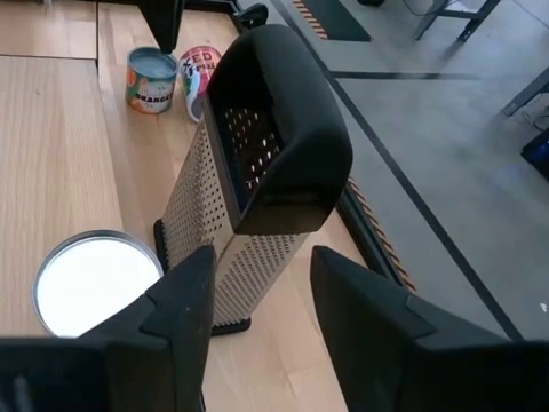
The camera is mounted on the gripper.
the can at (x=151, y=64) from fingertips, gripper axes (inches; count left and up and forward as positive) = (+4.1, +2.3, +15.4)
